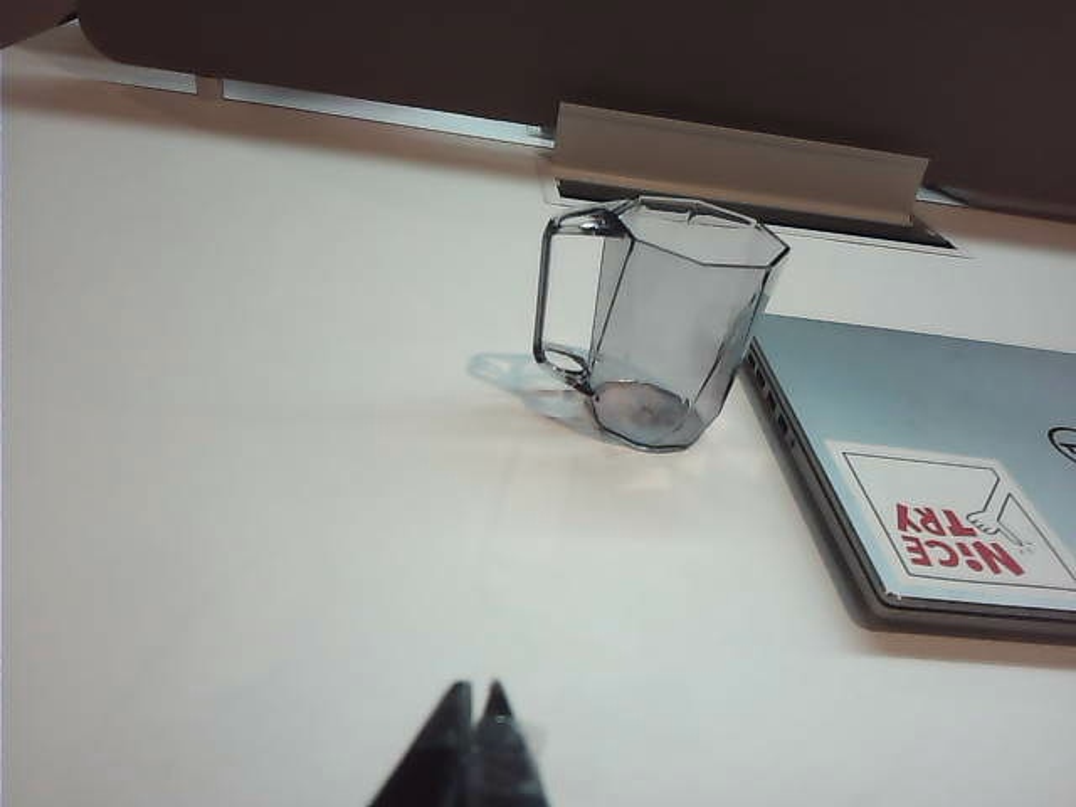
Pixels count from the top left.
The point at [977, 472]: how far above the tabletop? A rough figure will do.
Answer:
approximately 0.02 meters
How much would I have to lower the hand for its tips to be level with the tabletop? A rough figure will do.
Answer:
approximately 0.13 meters
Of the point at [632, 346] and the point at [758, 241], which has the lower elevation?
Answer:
the point at [632, 346]
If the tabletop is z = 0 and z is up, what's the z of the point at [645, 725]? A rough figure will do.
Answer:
approximately 0.00 meters
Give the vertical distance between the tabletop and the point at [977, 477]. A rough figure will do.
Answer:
approximately 0.02 meters
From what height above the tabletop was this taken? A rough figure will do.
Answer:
approximately 0.22 meters
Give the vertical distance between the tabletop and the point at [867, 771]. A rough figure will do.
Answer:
approximately 0.00 meters
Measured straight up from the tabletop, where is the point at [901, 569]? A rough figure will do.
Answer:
approximately 0.02 meters
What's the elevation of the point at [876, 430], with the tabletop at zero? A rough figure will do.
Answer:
approximately 0.02 meters
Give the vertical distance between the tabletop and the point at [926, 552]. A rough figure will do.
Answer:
approximately 0.02 meters
